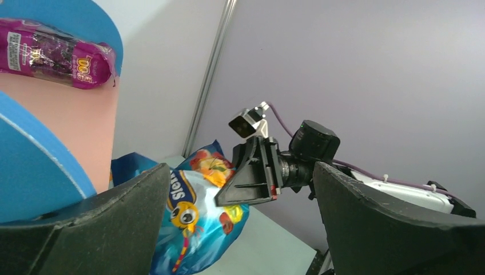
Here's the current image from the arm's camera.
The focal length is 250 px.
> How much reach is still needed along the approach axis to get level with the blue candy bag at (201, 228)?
2.0 cm.
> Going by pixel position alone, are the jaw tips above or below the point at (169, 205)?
Above.
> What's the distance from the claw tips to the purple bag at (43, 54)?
38.2 cm.
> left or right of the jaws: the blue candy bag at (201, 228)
Left.
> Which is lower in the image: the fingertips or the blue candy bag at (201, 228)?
The blue candy bag at (201, 228).
